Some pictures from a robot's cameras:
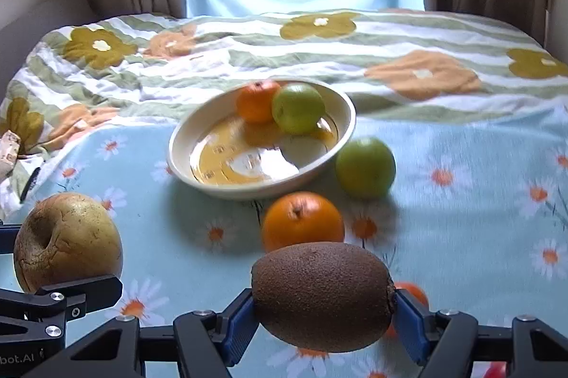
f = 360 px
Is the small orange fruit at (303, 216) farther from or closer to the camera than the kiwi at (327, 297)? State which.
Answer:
Farther.
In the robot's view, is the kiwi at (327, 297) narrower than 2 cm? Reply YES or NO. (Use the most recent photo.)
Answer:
NO.
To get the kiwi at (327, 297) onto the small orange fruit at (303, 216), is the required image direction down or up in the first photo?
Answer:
Up.
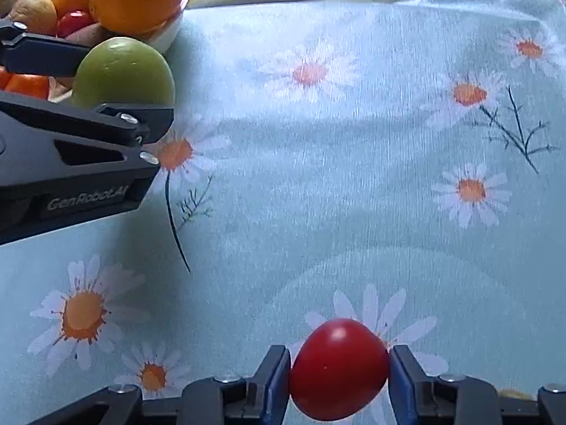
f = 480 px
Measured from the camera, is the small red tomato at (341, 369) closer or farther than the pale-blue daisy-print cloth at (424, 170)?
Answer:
Closer.
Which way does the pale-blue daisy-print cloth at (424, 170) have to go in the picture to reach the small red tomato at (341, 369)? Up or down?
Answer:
Down.
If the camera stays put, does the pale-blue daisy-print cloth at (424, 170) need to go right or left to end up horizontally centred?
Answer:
Left.
